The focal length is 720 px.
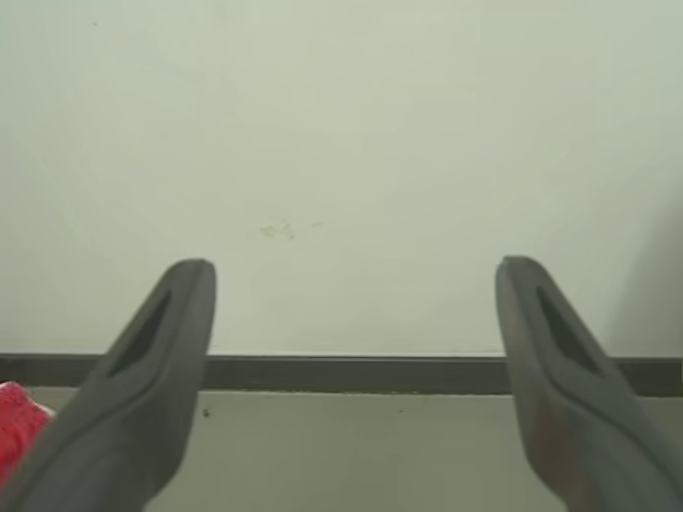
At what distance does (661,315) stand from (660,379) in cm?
7.2

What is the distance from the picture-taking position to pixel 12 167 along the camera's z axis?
707 mm

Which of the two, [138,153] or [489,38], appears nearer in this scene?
[489,38]

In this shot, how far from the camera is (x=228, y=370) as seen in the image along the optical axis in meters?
0.784

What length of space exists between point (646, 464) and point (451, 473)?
23.92 inches

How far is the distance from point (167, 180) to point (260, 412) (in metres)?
0.267

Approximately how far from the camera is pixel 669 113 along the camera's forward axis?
51.4 centimetres

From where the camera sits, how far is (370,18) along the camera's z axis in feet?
1.753

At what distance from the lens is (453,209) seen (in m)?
0.608

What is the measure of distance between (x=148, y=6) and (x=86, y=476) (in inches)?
22.12

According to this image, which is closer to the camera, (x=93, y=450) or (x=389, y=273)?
(x=93, y=450)

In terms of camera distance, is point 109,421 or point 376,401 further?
point 376,401

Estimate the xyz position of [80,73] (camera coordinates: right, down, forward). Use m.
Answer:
(-0.224, -0.159, 0.628)

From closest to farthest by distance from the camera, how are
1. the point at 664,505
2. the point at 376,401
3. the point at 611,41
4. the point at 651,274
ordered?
the point at 664,505
the point at 611,41
the point at 651,274
the point at 376,401

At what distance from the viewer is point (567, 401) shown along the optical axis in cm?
8.1

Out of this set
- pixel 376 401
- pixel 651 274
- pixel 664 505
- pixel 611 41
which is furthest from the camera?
pixel 376 401

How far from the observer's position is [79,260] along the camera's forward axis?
754mm

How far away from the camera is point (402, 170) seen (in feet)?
1.971

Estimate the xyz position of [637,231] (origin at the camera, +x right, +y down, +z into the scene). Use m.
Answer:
(0.245, -0.022, 0.577)

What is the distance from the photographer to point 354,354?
734 mm

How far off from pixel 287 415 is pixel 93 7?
42.9 centimetres

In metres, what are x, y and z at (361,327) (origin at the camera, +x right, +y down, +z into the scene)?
(0.021, 0.069, 0.711)

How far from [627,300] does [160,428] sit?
59.7 centimetres
